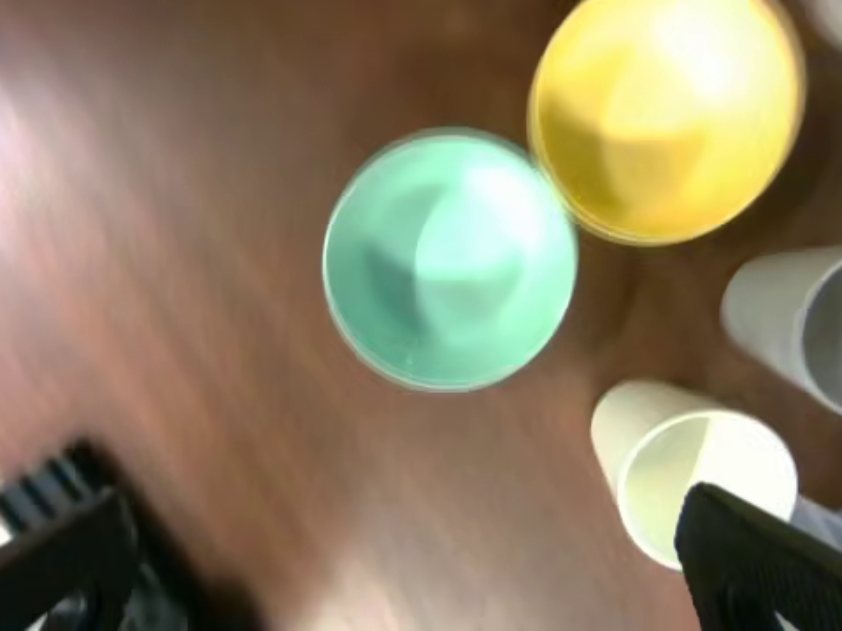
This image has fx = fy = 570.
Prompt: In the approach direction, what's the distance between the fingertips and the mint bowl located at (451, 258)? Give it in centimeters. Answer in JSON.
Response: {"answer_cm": 22.8}

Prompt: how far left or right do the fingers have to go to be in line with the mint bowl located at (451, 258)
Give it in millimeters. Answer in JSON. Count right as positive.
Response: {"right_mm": 21}

